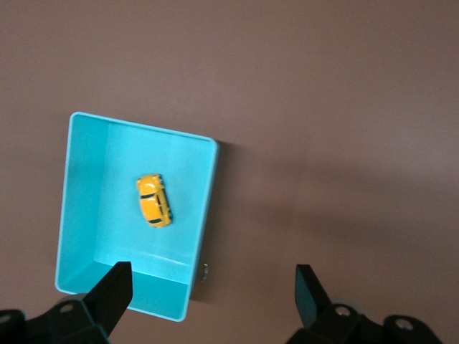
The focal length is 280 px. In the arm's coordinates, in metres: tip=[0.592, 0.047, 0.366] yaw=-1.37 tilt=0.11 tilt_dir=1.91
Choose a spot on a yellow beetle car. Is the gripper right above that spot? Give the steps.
Yellow beetle car: at (153, 201)
Spot straight below the gripper: (247, 187)
Error right in the picture ≈ -0.173 m
Error up in the picture ≈ -0.020 m
Picture right, in the arm's axes = (cos(yaw), sin(yaw)) = (cos(-1.37), sin(-1.37)) = (0.199, -0.980)
Picture up, in the arm's axes = (-sin(yaw), cos(yaw)) = (0.980, 0.199)
Move = error right × picture right + error up × picture up = -0.173 × (0.199, -0.980) + (-0.020) × (0.980, 0.199) = (-0.054, 0.166) m
New position = tip + move = (0.592, 0.047) + (-0.054, 0.166) = (0.538, 0.213) m
Length of the move = √((-0.054)² + 0.166²) = 0.175 m
Lined up (within 0.02 m)? 0.175 ≥ 0.02, so no
